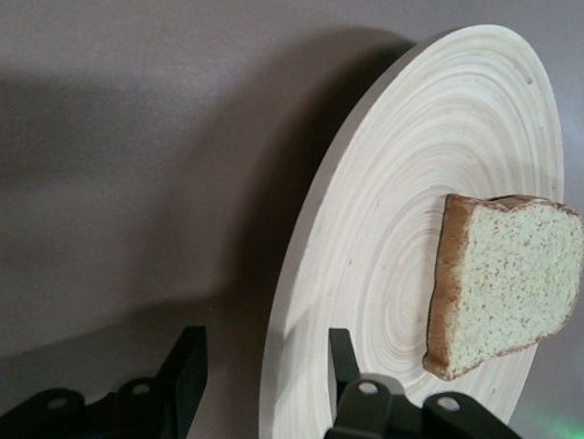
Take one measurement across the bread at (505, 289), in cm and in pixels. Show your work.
Actual size: about 11.1 cm
Endpoints: (497, 355), (518, 195)
Size in pixels = sqrt((518 - 497)^2 + (355 - 195)^2) = 161 px
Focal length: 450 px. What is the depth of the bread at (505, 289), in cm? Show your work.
Depth = focal length * actual size / size in pixels = 450 * 11.1 / 161 = 31.0 cm
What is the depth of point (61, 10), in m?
0.129
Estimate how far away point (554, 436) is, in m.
0.655
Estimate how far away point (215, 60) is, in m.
0.167
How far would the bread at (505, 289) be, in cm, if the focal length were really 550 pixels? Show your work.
Depth = focal length * actual size / size in pixels = 550 * 11.1 / 161 = 37.9 cm
